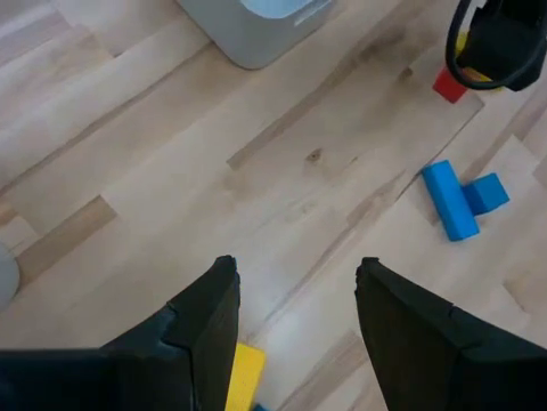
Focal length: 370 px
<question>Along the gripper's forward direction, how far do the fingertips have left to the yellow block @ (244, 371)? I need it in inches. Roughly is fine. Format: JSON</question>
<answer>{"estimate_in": 5}</answer>
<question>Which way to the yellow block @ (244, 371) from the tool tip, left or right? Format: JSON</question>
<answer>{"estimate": "left"}</answer>
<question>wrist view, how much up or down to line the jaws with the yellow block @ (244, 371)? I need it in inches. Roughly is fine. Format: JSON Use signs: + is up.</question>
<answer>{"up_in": -6}</answer>
